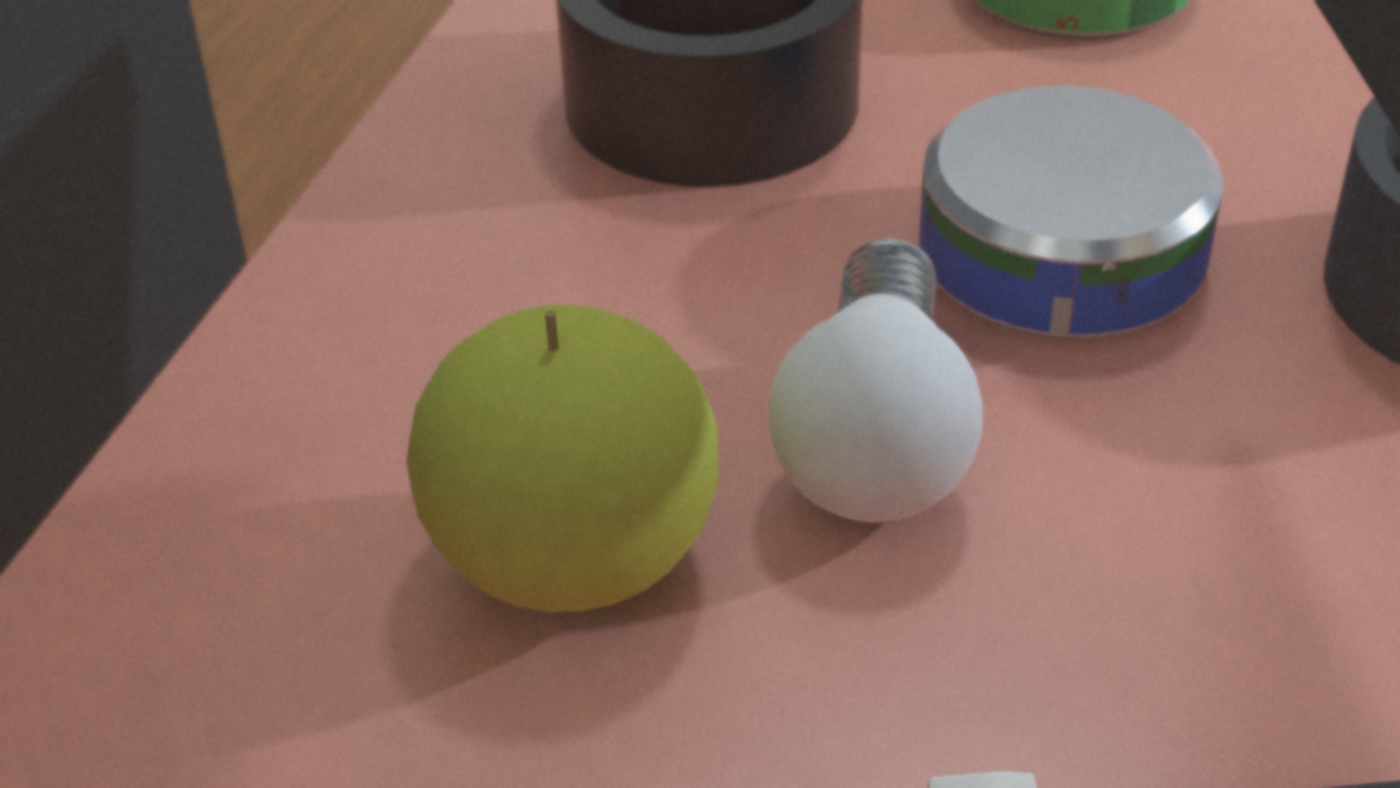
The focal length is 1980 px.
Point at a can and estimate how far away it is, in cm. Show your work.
Pixel: (1069, 211)
Opposite edges: (921, 198), (1216, 225)
Span in pixels = sqrt((1216 - 921)^2 + (225 - 198)^2) = 296 px
Actual span ≈ 8.2 cm
Distance = focal length * actual span / span in pixels = 1980 * 8.2 / 296 = 54.9 cm
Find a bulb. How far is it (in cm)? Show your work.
Pixel: (877, 395)
Opposite edges: (769, 425), (960, 352)
Span in pixels = sqrt((960 - 769)^2 + (425 - 352)^2) = 204 px
Actual span ≈ 5.0 cm
Distance = focal length * actual span / span in pixels = 1980 * 5.0 / 204 = 48.5 cm
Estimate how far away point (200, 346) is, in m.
0.57
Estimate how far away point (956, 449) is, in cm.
48.2
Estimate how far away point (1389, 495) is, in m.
0.51
